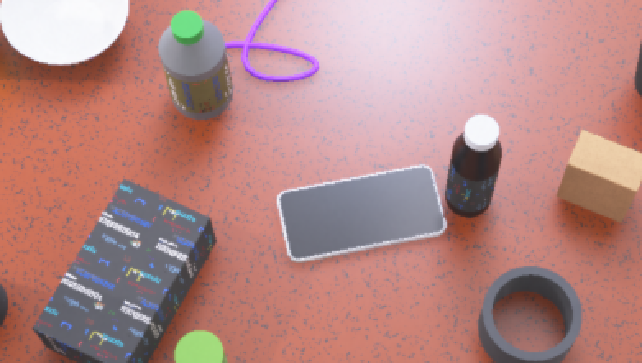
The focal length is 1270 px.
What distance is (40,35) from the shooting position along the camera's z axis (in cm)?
136.2

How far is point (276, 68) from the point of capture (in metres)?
1.344

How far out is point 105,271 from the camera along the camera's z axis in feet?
3.895

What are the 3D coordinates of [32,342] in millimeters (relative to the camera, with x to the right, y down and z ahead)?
(-277, 155, 1226)

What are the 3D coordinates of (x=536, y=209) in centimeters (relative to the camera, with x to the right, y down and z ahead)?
(21.7, 2.8, 127.1)

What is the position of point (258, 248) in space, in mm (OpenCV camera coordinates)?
(-62, 67, 1260)

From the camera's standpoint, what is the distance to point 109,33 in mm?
1353

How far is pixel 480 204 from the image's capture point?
124.2cm

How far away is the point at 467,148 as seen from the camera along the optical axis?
1159mm

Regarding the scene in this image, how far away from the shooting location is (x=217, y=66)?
124.5cm

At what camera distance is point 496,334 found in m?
1.168

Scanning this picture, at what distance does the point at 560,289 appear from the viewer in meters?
1.191
